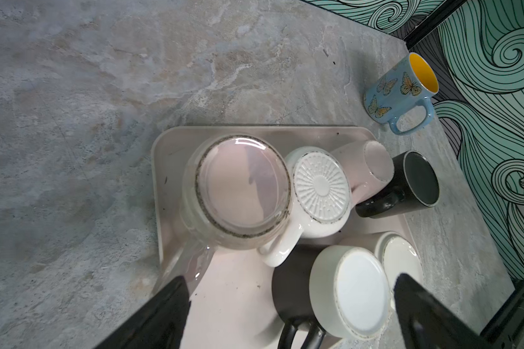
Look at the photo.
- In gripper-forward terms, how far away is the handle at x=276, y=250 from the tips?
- approx. 8.3 centimetres
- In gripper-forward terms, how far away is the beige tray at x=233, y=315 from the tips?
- approx. 7.6 centimetres
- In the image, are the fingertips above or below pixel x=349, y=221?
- below
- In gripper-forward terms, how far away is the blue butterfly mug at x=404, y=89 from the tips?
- approx. 35.0 centimetres
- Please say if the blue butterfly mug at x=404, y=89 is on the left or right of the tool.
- right
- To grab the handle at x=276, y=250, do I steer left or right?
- left
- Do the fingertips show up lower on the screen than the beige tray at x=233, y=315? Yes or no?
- no
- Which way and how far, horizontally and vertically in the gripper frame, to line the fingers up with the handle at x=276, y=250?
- left by 1.1 centimetres, down by 7.1 centimetres
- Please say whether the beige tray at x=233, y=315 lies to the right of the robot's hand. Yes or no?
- no
